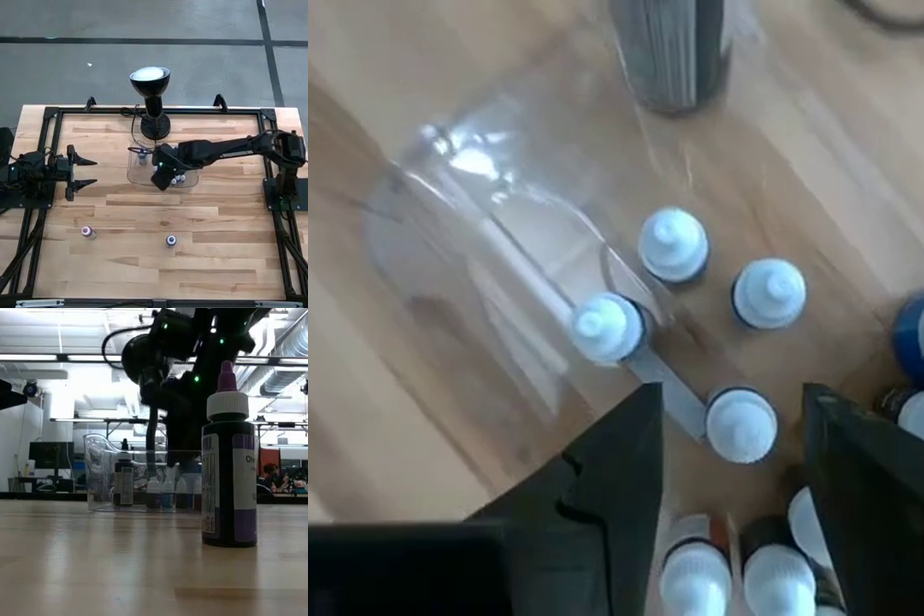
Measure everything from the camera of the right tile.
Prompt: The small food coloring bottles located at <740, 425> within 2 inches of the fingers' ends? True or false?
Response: True

